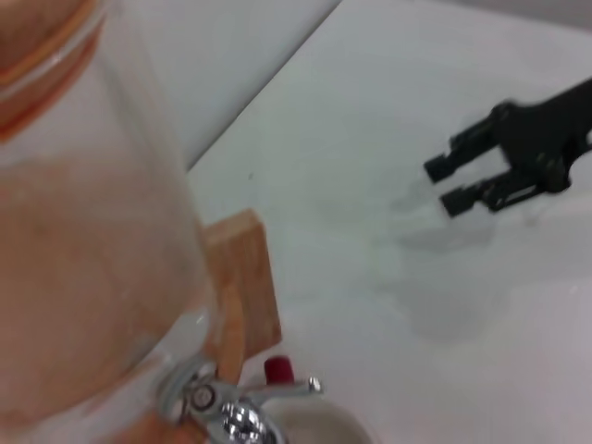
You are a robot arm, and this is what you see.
What's the range from the camera to the surface at (388, 161)? Roughly is fine. Write numbers in words.
fifty-one centimetres
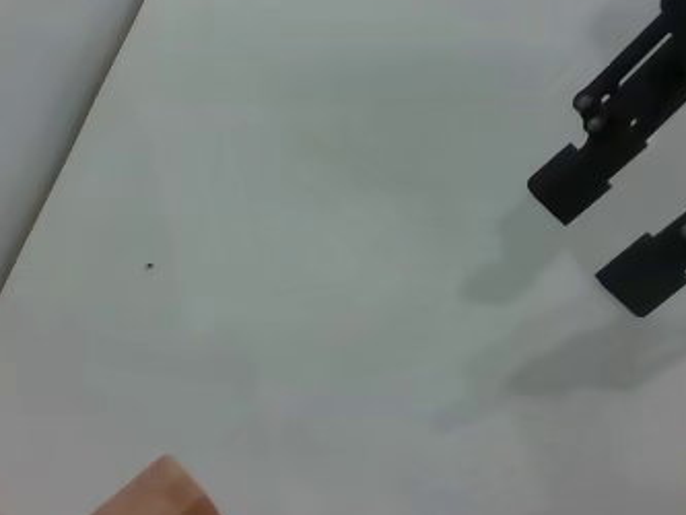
What's the range from the camera to the surface at (21, 130)? Roughly is fine. Write numbers in words.
forty-nine centimetres
